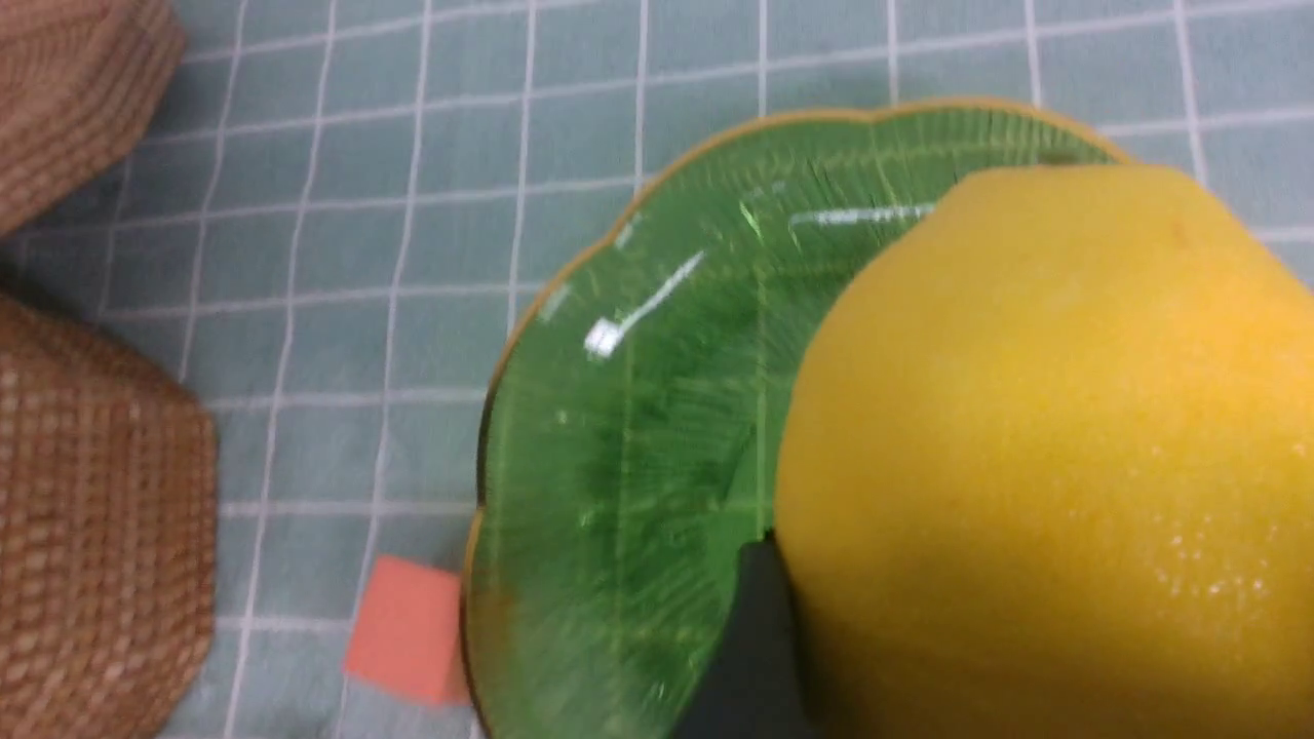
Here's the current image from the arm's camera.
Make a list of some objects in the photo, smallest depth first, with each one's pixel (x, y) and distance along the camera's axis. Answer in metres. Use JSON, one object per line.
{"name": "orange foam block", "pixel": [404, 642], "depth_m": 0.289}
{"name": "brown woven basket", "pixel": [108, 480], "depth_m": 0.309}
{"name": "green glass plate", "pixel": [631, 431], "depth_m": 0.324}
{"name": "brown woven basket", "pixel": [81, 81], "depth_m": 0.334}

